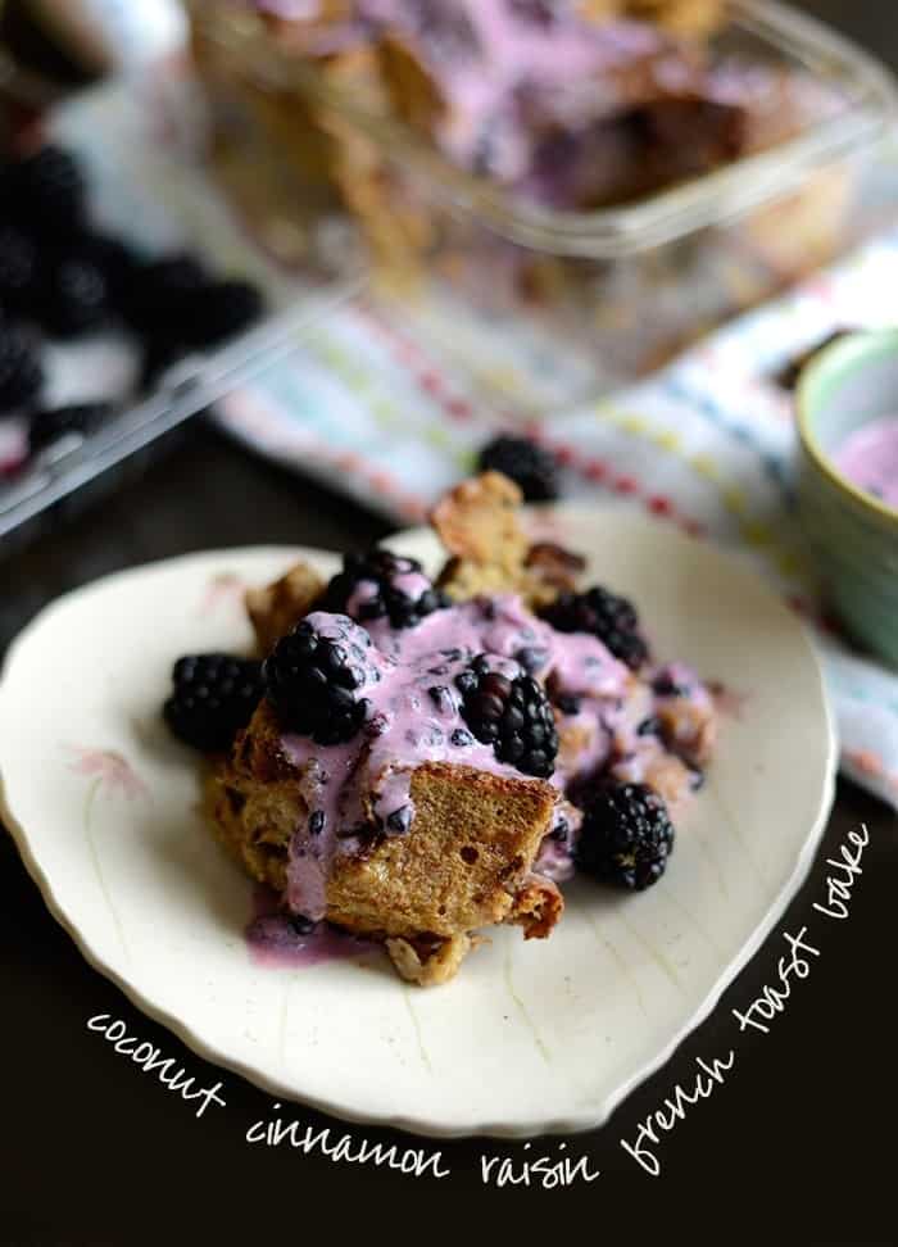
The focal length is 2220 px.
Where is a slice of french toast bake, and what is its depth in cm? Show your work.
Pixel: (452, 739)
Endpoints: (209, 789), (706, 689)
Apparent size = √((706 − 209)² + (789 − 689)²) = 507 px
True size ≈ 9.7 cm
Depth = focal length × true size ÷ apparent size = 2220 × 9.7 ÷ 507 = 42.5 cm
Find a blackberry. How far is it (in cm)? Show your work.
Pixel: (321, 678)
Endpoints: (318, 743), (322, 613)
Apparent size = √((322 − 318)² + (743 − 613)²) = 130 px
True size ≈ 2.4 cm
Depth = focal length × true size ÷ apparent size = 2220 × 2.4 ÷ 130 = 41.0 cm
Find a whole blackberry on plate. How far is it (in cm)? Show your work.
Pixel: (509, 716)
Endpoints: (468, 667), (553, 770)
Apparent size = √((553 − 468)² + (770 − 667)²) = 134 px
True size ≈ 2.5 cm
Depth = focal length × true size ÷ apparent size = 2220 × 2.5 ÷ 134 = 41.4 cm
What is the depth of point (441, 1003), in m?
0.418
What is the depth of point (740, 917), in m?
0.428
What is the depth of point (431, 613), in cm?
44.1
